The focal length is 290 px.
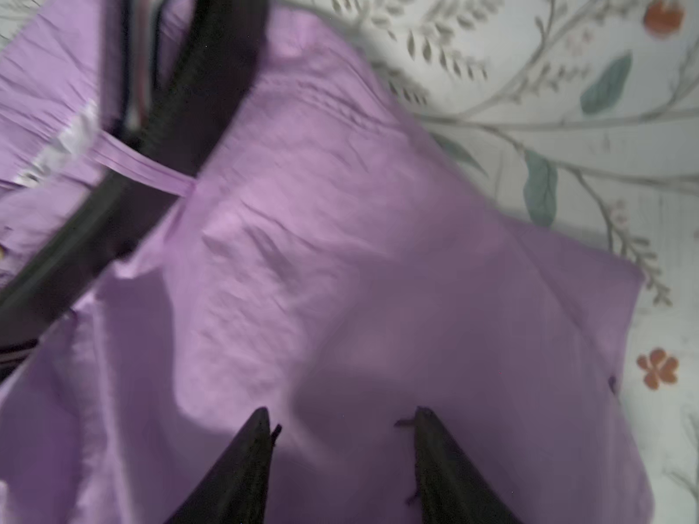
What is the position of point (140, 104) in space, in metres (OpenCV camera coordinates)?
(-0.105, -0.074, 0.144)

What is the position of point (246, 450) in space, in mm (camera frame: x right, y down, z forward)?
(-25, 43, 71)

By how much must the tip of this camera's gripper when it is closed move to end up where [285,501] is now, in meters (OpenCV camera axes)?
(-0.023, 0.033, 0.013)

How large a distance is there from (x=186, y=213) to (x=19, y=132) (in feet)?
0.513

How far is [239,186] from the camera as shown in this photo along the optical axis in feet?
0.476

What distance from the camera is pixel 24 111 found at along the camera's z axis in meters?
0.201

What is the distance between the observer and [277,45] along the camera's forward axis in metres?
0.161

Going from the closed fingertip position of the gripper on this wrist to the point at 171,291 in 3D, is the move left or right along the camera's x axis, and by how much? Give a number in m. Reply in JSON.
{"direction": "left", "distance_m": 0.097}

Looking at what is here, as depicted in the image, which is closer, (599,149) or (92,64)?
(599,149)

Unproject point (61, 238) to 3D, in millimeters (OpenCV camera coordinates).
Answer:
(-150, -12, 150)

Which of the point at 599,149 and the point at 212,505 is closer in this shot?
the point at 212,505

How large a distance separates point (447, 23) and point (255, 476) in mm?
195

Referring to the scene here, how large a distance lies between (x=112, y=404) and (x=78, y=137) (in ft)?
0.552

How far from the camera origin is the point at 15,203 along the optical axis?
15.7 cm

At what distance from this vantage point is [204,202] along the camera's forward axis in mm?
157

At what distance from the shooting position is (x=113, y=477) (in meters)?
0.131

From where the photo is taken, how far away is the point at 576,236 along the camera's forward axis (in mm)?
142

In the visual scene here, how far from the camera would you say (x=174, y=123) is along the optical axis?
5.70 inches

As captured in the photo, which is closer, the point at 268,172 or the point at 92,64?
the point at 268,172

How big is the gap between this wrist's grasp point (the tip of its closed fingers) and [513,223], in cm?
11.5

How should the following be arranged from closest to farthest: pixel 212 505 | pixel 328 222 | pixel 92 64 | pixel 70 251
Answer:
pixel 212 505
pixel 328 222
pixel 70 251
pixel 92 64

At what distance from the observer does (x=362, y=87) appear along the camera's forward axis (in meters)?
0.142

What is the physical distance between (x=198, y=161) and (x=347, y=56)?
0.313 ft

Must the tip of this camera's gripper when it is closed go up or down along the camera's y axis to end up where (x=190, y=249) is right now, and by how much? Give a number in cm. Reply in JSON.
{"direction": "up", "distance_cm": 5.5}

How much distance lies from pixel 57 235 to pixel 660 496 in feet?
1.033

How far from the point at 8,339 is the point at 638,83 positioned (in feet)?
1.163

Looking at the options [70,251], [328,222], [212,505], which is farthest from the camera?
[70,251]
